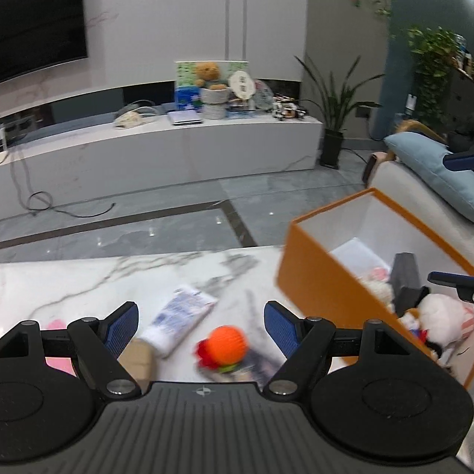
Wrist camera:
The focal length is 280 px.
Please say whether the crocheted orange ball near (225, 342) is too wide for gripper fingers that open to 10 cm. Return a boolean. false
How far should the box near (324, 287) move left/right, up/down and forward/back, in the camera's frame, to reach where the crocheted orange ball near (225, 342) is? left by 12.0 cm, down by 4.9 cm and back by 3.2 cm
